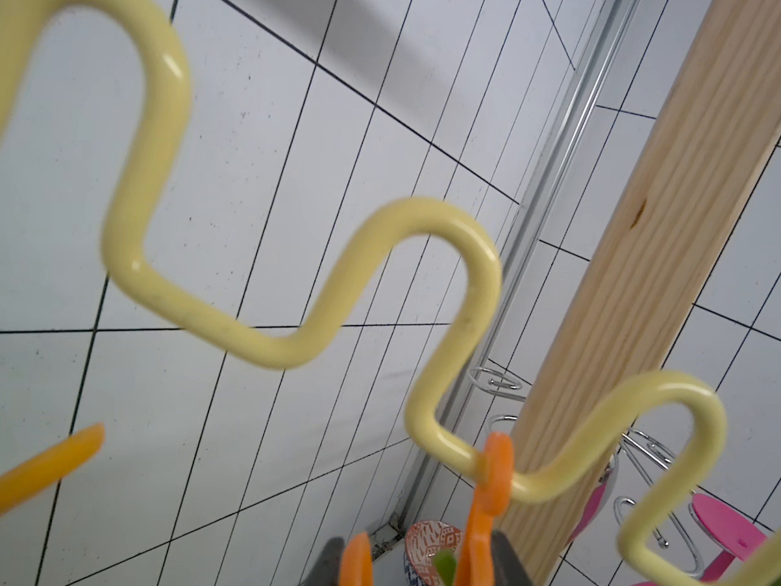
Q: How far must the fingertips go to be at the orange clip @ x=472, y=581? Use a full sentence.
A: The orange clip @ x=472, y=581 is located 0.021 metres from the end effector's fingertips.
